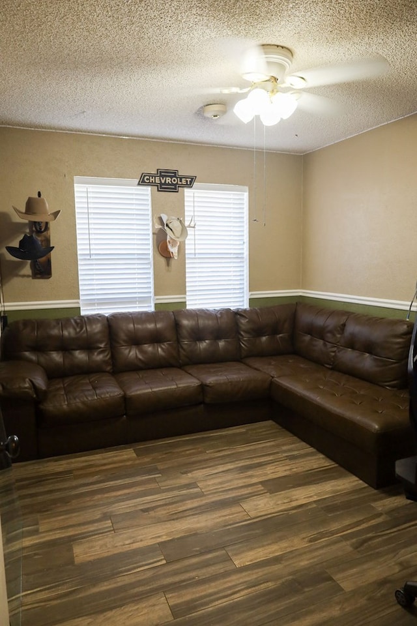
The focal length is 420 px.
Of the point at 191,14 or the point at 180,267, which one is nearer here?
the point at 191,14

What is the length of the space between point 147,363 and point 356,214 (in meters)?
2.48

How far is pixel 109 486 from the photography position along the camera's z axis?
9.20ft

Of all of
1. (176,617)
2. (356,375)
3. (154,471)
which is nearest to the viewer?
(176,617)

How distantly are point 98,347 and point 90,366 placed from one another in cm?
19

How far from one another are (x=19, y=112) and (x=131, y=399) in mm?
2449

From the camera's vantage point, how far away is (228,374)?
3.73 meters

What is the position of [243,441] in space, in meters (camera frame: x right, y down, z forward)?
(0.29, 1.06, 3.46)

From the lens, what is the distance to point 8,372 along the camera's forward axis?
3.11 m

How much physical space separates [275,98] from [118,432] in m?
2.67

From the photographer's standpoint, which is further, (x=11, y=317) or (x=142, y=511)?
(x=11, y=317)

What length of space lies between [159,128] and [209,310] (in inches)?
70.8

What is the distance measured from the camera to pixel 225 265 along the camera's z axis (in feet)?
15.5

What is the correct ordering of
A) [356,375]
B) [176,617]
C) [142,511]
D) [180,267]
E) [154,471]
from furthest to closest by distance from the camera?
[180,267]
[356,375]
[154,471]
[142,511]
[176,617]

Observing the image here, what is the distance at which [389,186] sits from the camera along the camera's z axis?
3.66 metres

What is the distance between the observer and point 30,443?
3117 mm

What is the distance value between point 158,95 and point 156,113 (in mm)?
408

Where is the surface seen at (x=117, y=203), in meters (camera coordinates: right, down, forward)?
(-0.90, -1.09, 4.16)

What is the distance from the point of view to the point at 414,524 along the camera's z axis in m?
2.35

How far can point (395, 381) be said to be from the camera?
10.7ft

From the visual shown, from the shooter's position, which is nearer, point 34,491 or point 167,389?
point 34,491

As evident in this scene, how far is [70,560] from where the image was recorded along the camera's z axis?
83.5 inches

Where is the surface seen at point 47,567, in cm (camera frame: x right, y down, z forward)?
(-80, 126, 207)
